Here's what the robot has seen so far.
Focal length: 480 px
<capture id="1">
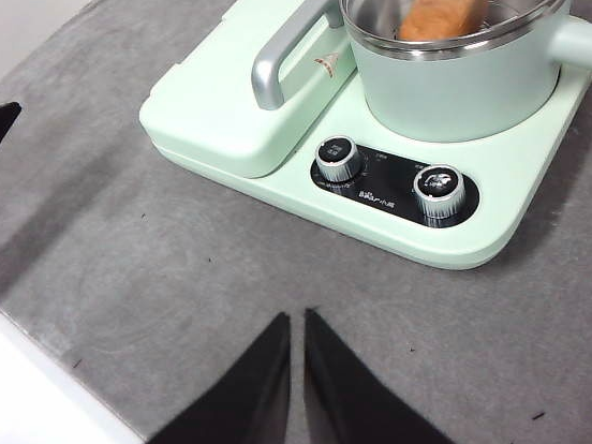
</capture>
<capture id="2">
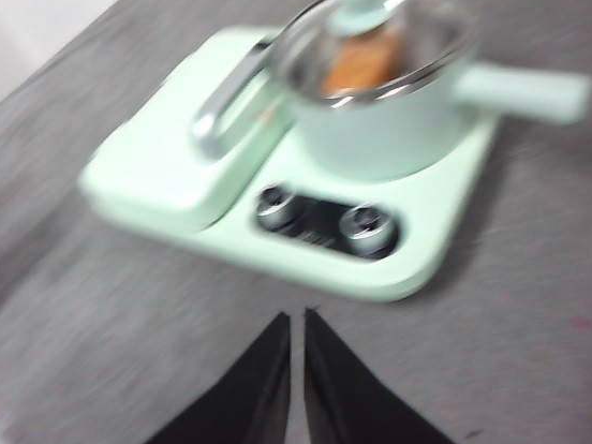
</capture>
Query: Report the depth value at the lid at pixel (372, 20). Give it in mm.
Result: About 360 millimeters
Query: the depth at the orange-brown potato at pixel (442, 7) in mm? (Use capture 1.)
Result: About 339 millimeters
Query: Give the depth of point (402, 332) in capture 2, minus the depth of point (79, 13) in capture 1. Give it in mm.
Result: -489 millimeters
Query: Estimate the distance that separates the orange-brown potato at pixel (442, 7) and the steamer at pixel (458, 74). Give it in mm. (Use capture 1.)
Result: About 58 millimeters
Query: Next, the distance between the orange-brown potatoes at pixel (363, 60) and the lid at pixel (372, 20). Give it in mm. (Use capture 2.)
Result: About 31 millimeters
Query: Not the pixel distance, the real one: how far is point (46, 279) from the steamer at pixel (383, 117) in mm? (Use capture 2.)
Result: About 403 millimeters
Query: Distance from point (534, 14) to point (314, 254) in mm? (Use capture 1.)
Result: About 236 millimeters
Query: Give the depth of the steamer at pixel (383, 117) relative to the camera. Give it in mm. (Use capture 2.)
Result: About 351 millimeters
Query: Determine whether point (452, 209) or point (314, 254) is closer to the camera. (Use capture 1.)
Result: Point (452, 209)
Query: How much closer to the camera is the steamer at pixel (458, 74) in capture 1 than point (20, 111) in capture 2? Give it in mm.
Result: 497 millimeters
